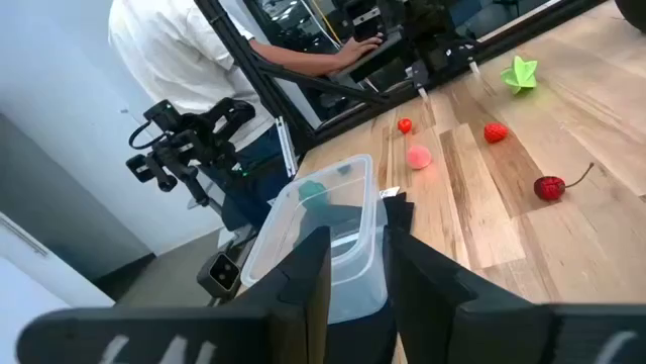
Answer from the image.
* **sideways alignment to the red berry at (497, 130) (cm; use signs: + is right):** 19.3
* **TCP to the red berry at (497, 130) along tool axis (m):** 0.302
